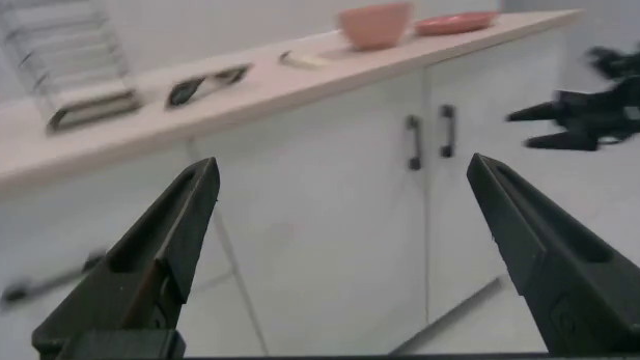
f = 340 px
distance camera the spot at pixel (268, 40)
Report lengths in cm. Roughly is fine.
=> 101 cm
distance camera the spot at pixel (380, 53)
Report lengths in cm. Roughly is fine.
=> 62 cm
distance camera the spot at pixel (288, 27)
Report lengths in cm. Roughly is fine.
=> 103 cm
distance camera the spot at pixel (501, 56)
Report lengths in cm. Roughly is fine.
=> 66 cm
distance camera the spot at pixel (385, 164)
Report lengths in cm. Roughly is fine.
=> 61 cm
